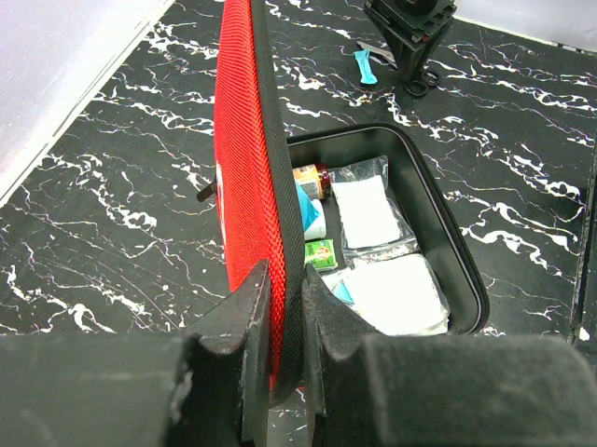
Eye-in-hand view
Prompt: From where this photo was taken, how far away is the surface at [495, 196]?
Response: Approximately 47.7 centimeters.

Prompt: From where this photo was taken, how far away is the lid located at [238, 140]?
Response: Approximately 15.4 centimeters.

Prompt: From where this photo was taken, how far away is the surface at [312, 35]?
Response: Approximately 59.7 centimeters.

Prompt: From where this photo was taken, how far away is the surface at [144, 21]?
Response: Approximately 60.9 centimeters.

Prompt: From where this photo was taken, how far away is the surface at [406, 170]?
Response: Approximately 41.8 centimeters.

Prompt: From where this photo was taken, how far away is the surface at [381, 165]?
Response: Approximately 45.1 centimeters.

